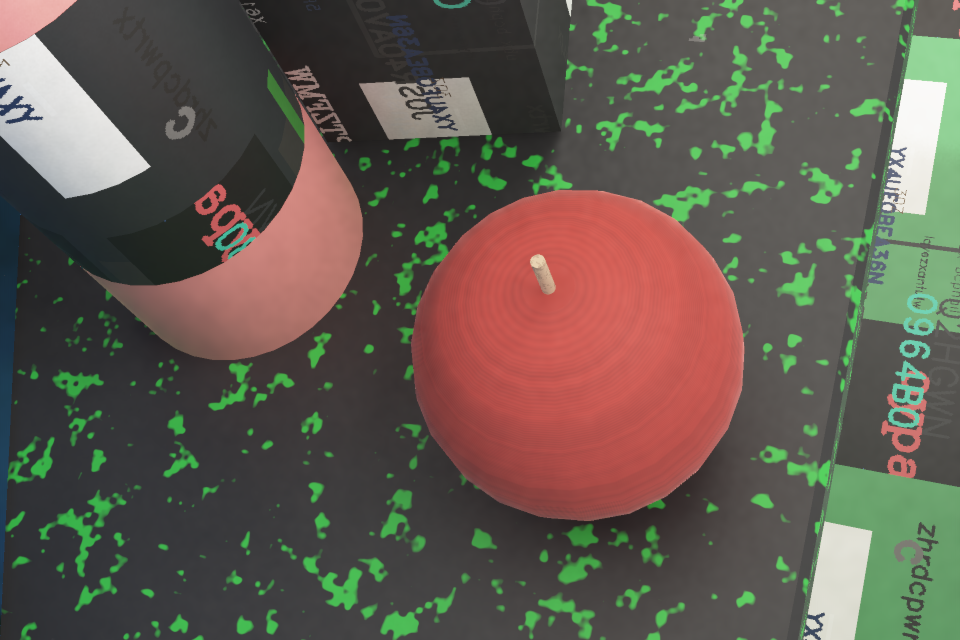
What is the distance between the camera and the point at (133,638)? Report lengths in inches. Round it. Write numbers in words.
Answer:
Eleven inches.
camera to the point at (878,388) distance pls
Report lengths in inches. Round it. Write numbers in words.
Answer:
Thirty-seven inches.
Measure the straight-line distance from the point at (459,418) to the point at (805,310). Report lengths in inches. Round it. Write numbers in words.
Answer:
Three inches.
the depth at the point at (459,418)? Report lengths in inches. Round it. Write numbers in words.
Answer:
Nine inches.
